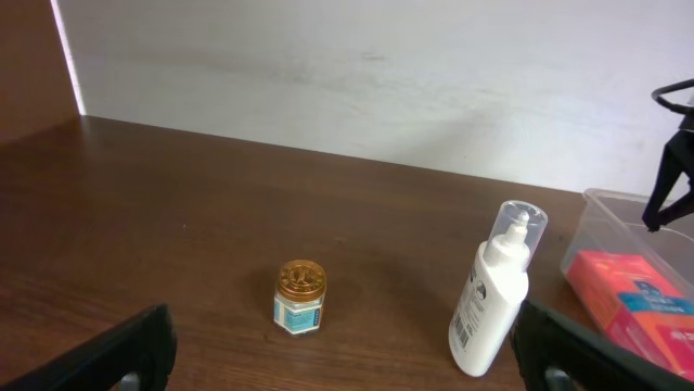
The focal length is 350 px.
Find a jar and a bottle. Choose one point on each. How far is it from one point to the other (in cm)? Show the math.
Jar: at (301, 280), depth ~ 27.6 cm
Bottle: at (495, 292), depth ~ 23.1 cm
Difference in the image plane ~ 13.3 cm
Depth difference = 27.6 - 23.1 = 4.5 cm
Total distance = sqrt(difference in the image plane**2 + depth difference**2) = sqrt(13.3**2 + 4.5**2) = 14.0 cm
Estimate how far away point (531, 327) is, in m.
0.087
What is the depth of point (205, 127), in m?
0.658
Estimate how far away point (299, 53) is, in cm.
57.3
